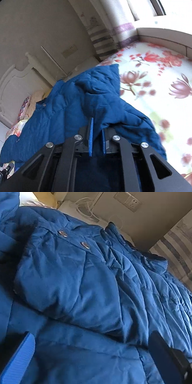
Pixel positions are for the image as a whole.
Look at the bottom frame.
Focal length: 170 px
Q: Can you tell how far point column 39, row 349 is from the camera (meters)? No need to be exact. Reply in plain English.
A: 0.11 metres from the camera.
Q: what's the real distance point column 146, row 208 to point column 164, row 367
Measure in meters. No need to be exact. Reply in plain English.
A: roughly 1.09 metres
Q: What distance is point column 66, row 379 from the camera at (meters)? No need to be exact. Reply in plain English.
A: Looks like 0.10 metres.
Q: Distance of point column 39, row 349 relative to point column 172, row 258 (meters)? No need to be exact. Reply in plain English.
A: That's roughly 0.90 metres.
